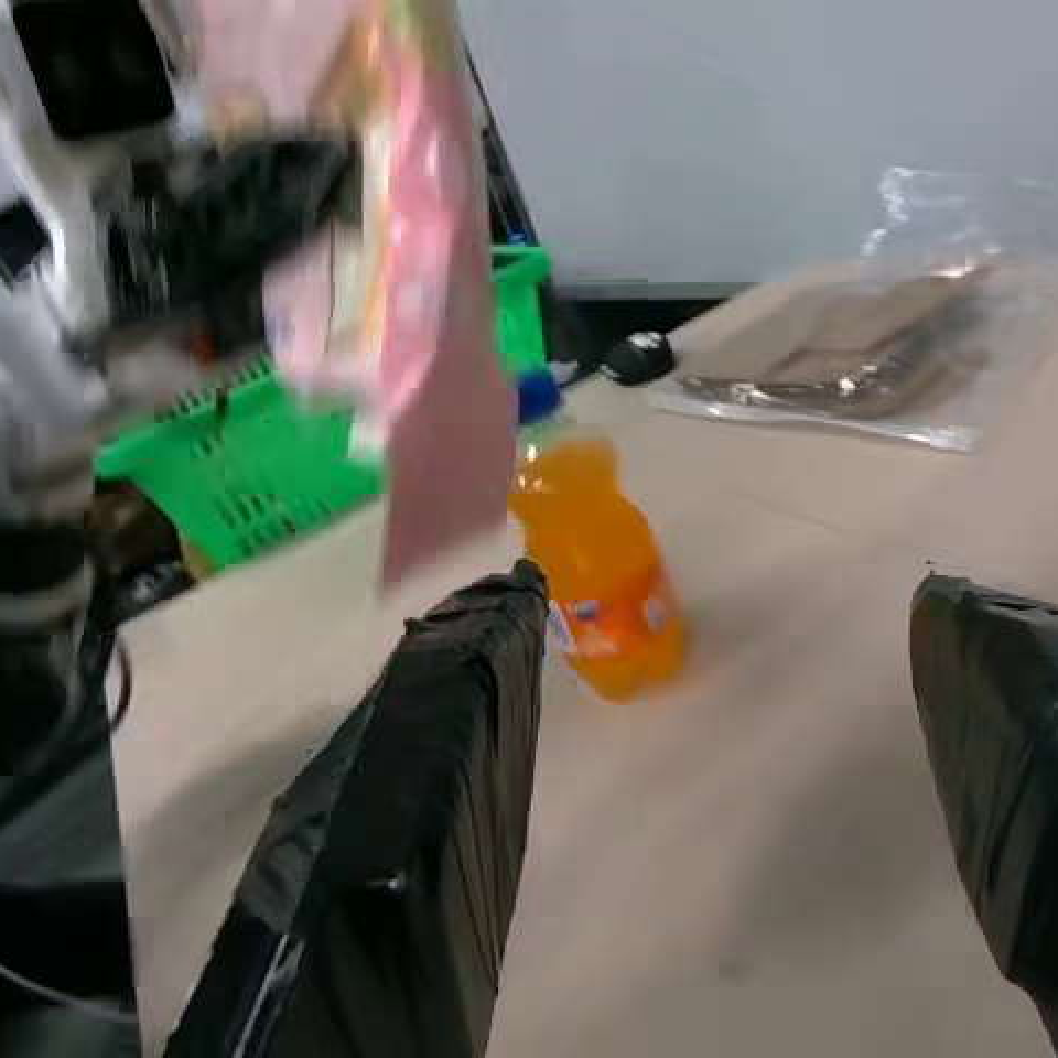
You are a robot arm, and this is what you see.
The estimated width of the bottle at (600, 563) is 2.0in.
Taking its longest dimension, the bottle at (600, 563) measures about 5.6in.
